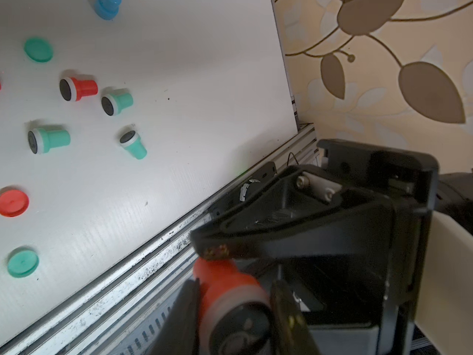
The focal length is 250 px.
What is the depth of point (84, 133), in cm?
30.6
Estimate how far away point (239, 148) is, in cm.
49.5
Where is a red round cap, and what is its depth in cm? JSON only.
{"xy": [13, 200], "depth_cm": 26.1}
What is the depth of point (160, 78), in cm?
37.7
